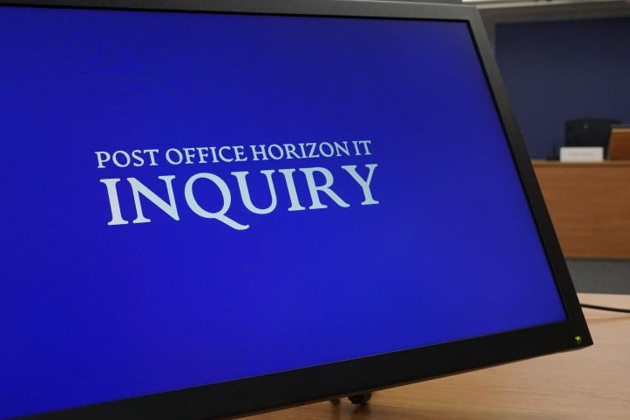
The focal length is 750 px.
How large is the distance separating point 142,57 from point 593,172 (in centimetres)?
585

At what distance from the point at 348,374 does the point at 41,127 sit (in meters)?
0.21

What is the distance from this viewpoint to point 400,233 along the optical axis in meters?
0.48

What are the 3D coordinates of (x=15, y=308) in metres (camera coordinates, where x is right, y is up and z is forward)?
(-0.15, -0.05, 0.36)

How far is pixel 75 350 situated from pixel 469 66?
347 millimetres

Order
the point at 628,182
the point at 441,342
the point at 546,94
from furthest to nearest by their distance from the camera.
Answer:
the point at 546,94 > the point at 628,182 > the point at 441,342

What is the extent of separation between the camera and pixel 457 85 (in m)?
0.54

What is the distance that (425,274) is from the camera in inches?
18.6

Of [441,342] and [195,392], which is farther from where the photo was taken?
[441,342]

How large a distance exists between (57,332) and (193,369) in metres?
0.07

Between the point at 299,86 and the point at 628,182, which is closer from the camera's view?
the point at 299,86

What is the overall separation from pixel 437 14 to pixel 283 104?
16 centimetres

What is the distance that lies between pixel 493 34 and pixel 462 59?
9998mm

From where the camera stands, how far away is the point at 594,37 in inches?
376

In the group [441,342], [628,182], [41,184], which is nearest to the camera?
[41,184]

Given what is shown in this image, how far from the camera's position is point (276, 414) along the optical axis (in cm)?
51

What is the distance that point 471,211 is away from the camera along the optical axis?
51 cm

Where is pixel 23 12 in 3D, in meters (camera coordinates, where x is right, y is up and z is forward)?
(-0.16, 0.11, 0.40)

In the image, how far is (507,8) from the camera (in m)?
9.05

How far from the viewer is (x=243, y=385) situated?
1.29ft

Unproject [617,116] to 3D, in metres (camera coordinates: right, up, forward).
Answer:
(3.77, 1.17, 9.54)

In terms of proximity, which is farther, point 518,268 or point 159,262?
point 518,268

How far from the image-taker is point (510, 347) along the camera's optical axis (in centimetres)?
48
